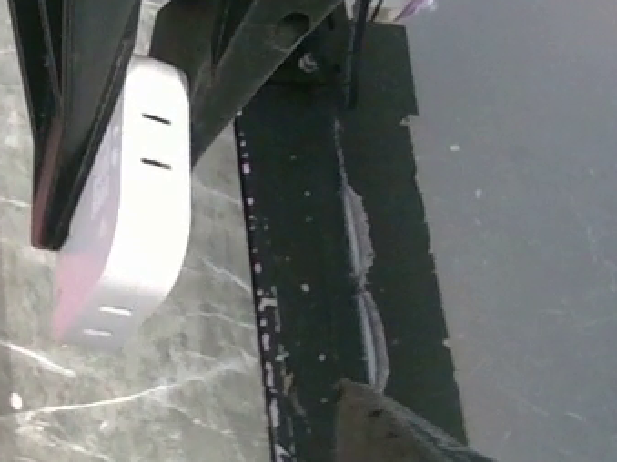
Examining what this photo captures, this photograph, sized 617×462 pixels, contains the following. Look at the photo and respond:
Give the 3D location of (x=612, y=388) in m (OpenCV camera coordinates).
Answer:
(0.184, 0.099, 0.521)

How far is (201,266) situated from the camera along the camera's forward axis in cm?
43.9

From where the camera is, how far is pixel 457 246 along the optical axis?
20.05 inches

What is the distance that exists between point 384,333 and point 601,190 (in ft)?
0.667

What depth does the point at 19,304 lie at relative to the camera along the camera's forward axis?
1.280 feet

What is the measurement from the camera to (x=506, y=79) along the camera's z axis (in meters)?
0.576

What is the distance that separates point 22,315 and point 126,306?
0.248 m

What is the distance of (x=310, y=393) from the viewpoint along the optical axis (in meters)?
0.438

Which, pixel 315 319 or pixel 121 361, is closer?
pixel 121 361

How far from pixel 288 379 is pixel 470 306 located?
128mm

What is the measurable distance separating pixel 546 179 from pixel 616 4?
173 millimetres

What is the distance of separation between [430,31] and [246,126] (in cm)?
15.8

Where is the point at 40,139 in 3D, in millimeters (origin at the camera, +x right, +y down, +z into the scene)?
(-70, -24, 201)

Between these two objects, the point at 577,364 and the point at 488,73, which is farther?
the point at 488,73

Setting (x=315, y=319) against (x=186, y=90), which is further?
(x=315, y=319)

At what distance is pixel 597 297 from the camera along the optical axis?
54.1cm

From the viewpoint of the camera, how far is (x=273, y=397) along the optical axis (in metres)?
0.430

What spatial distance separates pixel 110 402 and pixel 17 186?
12.9 cm

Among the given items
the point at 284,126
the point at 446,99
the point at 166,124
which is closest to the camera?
the point at 166,124

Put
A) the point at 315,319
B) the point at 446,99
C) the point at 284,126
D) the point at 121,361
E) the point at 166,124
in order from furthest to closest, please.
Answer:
the point at 446,99 → the point at 284,126 → the point at 315,319 → the point at 121,361 → the point at 166,124

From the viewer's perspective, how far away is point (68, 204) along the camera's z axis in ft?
0.618

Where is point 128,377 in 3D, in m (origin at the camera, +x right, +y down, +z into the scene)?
(-0.095, 0.077, 0.401)

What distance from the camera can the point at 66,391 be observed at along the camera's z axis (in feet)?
1.263
